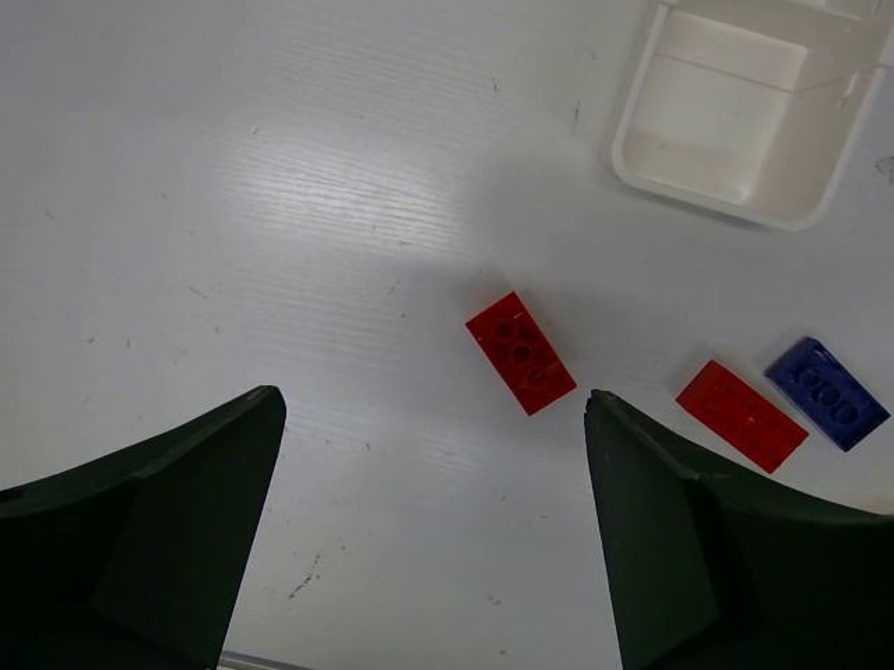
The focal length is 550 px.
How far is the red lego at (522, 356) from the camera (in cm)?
30.0
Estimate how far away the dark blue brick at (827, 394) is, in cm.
29.4
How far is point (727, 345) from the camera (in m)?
0.311
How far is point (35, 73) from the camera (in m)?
0.298
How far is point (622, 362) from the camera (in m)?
0.316
